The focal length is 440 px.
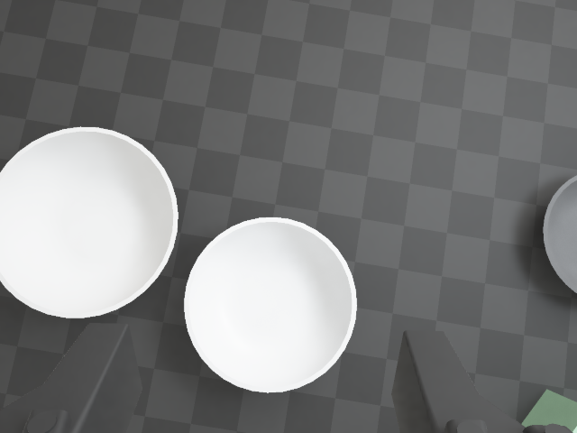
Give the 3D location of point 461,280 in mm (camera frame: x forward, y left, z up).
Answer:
(322, -126, -46)

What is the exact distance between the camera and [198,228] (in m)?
0.32

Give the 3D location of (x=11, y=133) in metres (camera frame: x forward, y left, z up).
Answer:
(0.326, 0.205, 0.061)

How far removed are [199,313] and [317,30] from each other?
0.23 meters

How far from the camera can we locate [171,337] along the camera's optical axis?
31.1 centimetres

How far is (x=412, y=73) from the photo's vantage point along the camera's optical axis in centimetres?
34.0

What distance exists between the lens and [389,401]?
31.0 centimetres

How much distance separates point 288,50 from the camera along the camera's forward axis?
34.0cm

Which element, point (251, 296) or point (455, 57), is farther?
point (455, 57)

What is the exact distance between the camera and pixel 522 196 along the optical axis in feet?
1.09

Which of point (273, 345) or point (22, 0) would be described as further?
point (22, 0)

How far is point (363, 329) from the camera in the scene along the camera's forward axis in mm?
316

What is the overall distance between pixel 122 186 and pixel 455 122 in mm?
254

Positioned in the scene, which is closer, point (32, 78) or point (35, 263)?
point (35, 263)

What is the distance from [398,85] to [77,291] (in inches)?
10.90

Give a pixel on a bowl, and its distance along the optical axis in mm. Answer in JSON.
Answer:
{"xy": [270, 305], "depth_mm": 312}

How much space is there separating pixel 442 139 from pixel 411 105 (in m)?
0.04

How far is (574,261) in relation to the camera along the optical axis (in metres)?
0.32
